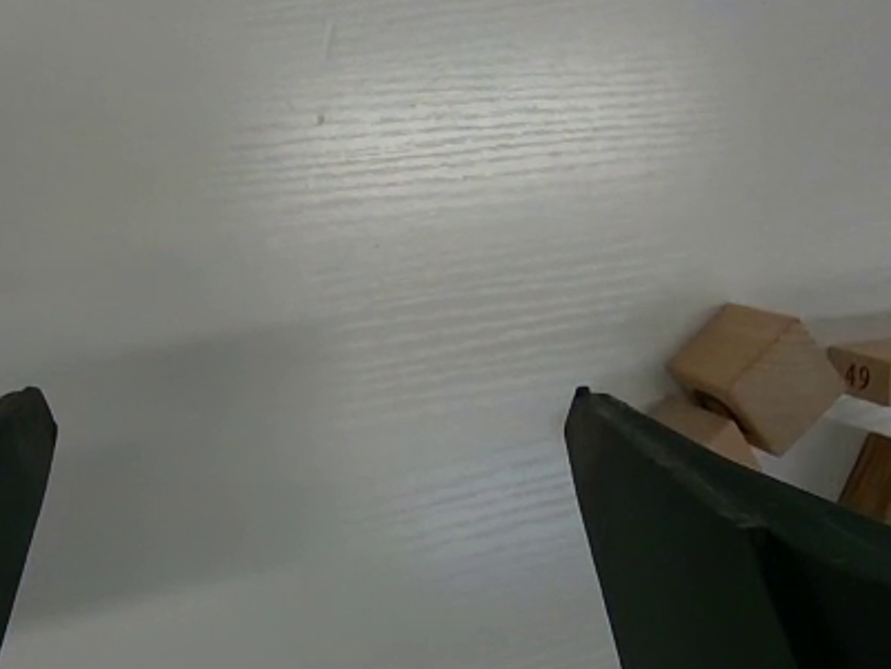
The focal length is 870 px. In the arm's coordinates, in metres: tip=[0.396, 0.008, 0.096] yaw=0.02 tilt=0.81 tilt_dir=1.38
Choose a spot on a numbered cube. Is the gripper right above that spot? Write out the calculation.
Numbered cube: pixel (752, 365)
Spot straight below the gripper: (247, 347)
Gap right in the image ≈ 0.138 m
Gap up in the image ≈ -0.007 m
Image right, in the arm's axes = (cos(yaw), sin(yaw)) = (cos(0.02), sin(0.02)) = (1.000, 0.020)
Image up, in the arm's axes = (-sin(yaw), cos(yaw)) = (-0.020, 1.000)
Move = gap right × image right + gap up × image up = 0.138 × (1.000, 0.020) + (-0.007) × (-0.020, 1.000) = (0.138, -0.004) m
New position = tip + move = (0.396, 0.008) + (0.138, -0.004) = (0.534, 0.004) m
Distance to move = √(0.138² + (-0.004)²) = 0.138 m
Lined up (within 0.02 m)? 0.138 ≥ 0.02, so no
